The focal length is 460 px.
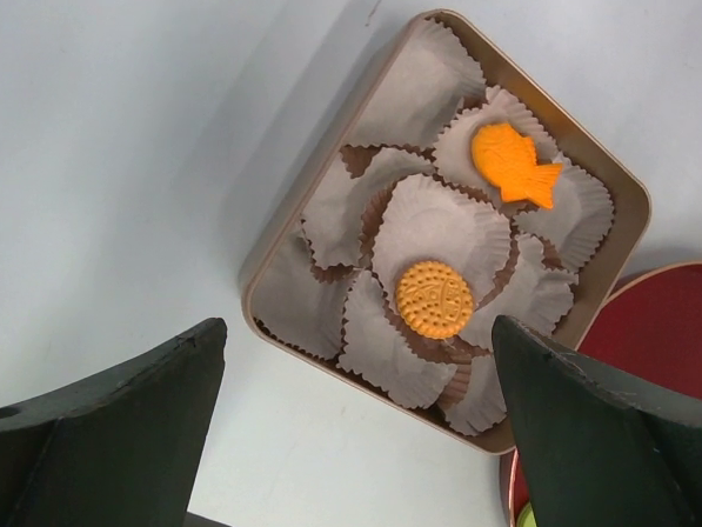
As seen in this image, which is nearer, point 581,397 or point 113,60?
point 581,397

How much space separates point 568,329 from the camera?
27.8 cm

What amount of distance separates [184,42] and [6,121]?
93 mm

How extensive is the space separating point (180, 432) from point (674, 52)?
0.40 m

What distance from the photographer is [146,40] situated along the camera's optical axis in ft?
0.78

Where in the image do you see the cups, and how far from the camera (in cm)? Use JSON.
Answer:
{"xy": [438, 224], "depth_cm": 28.8}

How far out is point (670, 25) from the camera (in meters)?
0.32

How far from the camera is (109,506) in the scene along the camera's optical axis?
0.270 ft

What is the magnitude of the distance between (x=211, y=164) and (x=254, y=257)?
58 mm

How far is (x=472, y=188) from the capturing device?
0.27 metres

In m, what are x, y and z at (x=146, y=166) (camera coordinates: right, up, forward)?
(-0.107, 0.051, 0.244)

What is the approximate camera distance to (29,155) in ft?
0.75

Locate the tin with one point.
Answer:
[341,152]

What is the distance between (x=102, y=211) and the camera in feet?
0.79

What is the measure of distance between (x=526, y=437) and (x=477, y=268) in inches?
6.86

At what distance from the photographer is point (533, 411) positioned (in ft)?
0.37

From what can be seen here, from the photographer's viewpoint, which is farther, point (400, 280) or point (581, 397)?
point (400, 280)

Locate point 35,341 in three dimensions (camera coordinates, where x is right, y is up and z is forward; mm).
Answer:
(-164, -41, 241)

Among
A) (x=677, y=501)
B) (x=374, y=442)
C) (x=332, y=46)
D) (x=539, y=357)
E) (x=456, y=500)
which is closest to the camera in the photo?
(x=677, y=501)
